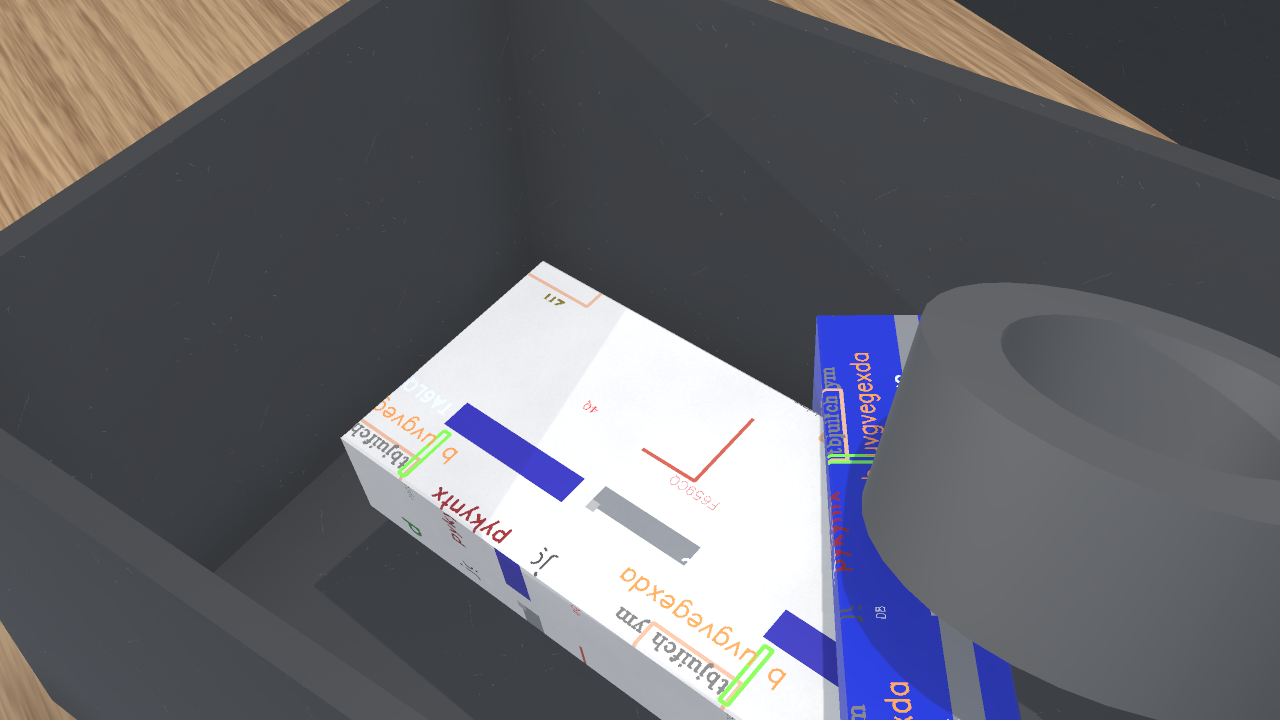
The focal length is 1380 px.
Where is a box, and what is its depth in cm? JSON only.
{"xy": [621, 500], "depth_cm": 37.9}
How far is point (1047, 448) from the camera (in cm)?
26.8
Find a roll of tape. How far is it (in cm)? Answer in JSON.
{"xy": [1086, 506], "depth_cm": 26.6}
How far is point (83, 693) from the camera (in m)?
0.418
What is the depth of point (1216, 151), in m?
2.143
